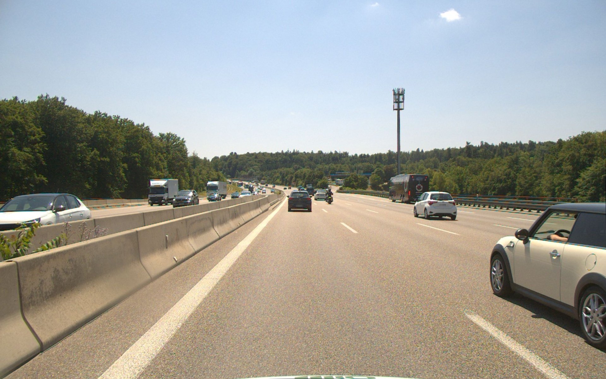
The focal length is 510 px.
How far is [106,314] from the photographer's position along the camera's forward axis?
605 cm

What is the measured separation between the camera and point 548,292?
6.23 m

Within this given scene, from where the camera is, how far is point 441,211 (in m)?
26.5

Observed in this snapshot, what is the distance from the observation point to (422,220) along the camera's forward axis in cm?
2667

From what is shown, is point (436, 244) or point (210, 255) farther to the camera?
point (436, 244)

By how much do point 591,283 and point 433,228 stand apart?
50.3 feet

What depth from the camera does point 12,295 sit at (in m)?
4.47

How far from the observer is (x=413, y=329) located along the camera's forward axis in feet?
18.3

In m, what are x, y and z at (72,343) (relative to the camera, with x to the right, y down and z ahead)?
(-2.30, 1.47, 4.99)

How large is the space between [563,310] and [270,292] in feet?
12.9

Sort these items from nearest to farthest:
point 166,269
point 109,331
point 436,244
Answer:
point 109,331 → point 166,269 → point 436,244

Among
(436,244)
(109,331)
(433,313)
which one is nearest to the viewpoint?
(109,331)

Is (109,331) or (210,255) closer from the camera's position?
(109,331)

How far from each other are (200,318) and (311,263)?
184 inches

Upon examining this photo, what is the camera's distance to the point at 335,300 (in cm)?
705

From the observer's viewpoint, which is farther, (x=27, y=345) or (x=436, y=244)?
(x=436, y=244)

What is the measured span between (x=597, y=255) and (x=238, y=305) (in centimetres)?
421

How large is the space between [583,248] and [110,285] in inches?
225

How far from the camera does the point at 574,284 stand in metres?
5.64

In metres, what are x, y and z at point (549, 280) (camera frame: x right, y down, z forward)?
(2.93, 1.09, 6.19)

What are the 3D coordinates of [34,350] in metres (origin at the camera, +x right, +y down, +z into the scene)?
(-2.40, 1.37, 4.47)

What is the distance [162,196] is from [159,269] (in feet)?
208

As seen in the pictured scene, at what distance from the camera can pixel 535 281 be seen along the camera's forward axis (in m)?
6.46
